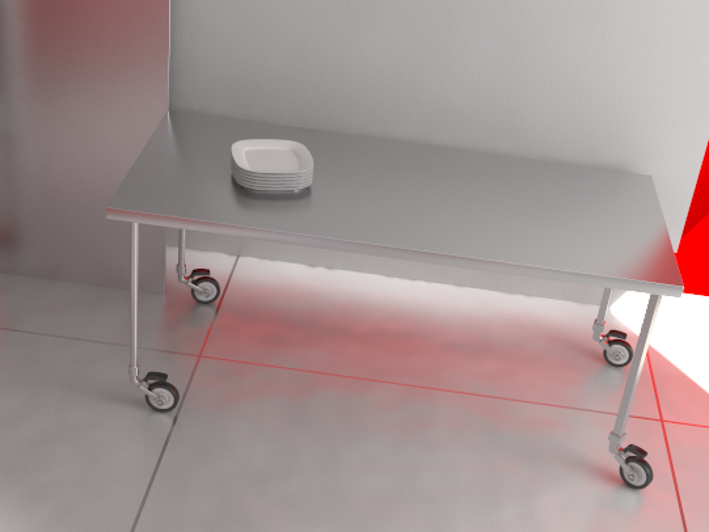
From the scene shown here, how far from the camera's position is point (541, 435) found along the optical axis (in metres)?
3.56

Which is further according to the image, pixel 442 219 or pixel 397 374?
pixel 397 374

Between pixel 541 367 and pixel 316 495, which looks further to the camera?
pixel 541 367

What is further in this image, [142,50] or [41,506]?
[142,50]

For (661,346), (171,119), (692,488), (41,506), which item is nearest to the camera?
(41,506)

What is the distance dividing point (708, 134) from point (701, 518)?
1.20 metres

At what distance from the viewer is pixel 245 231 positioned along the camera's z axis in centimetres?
310

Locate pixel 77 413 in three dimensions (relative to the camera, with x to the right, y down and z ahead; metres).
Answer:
(-0.81, 0.44, 3.43)

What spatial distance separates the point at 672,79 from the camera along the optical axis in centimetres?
357

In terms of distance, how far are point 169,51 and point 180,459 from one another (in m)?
1.26

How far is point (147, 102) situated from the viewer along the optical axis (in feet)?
12.2

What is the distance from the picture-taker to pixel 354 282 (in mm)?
4262

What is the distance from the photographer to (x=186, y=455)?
130 inches

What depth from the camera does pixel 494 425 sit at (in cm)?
358

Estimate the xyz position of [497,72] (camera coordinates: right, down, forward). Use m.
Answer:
(0.44, -0.60, 3.62)

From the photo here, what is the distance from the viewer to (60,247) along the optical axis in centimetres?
399

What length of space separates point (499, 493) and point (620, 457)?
37cm

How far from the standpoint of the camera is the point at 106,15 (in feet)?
11.8

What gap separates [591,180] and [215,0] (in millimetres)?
1280

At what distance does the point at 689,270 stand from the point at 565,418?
0.92m

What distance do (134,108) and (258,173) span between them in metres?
0.67

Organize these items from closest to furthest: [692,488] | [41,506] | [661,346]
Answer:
[41,506] < [692,488] < [661,346]

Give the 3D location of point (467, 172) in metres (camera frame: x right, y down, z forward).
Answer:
(0.34, -0.28, 3.55)
